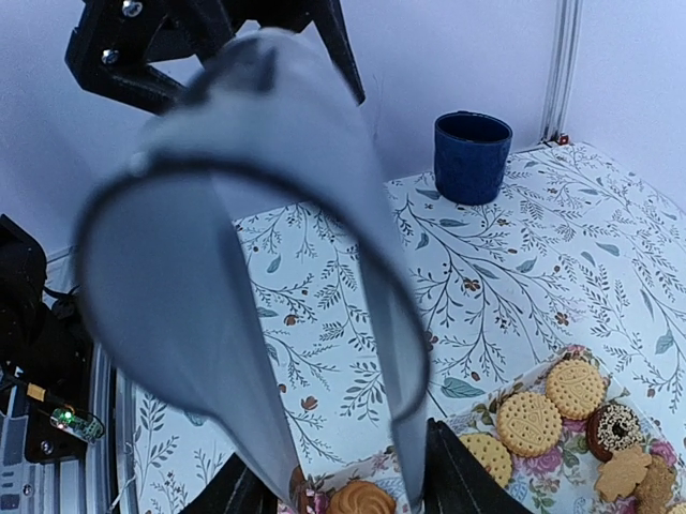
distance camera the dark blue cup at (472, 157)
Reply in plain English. Its depth is about 14.2 inches.
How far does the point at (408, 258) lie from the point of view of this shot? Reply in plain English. Close to 13.9 inches.
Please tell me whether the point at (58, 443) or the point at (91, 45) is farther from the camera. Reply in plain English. The point at (58, 443) is the more distant one.
